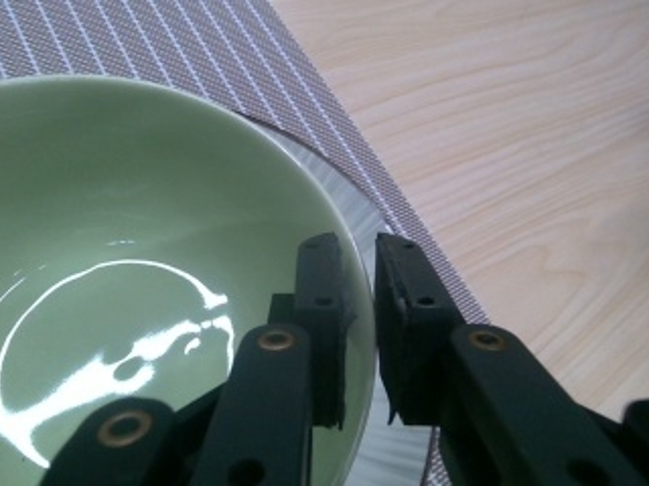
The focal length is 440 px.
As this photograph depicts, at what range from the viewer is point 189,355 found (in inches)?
5.89

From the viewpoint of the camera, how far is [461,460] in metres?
0.07

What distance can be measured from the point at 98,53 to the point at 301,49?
0.10m

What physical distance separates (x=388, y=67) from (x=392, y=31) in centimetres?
3.4

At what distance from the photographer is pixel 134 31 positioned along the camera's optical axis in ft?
0.70

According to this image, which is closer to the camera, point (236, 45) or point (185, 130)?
point (185, 130)

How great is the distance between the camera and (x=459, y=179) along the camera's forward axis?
0.759 ft

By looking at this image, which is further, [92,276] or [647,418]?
[92,276]

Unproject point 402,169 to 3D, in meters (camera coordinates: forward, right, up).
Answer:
(0.223, 0.039, 0.037)

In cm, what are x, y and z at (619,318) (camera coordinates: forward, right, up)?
(22.0, 14.7, -3.8)

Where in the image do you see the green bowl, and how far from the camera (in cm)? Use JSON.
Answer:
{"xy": [88, 252], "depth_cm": 14.4}

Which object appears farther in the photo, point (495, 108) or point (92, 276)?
point (495, 108)

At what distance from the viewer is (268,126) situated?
21.2 cm

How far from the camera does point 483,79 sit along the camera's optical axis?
274mm

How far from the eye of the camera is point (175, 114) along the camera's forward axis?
0.10 metres

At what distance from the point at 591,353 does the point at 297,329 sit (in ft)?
0.62

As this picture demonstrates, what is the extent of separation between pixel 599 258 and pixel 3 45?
307mm

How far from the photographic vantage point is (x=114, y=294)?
147mm
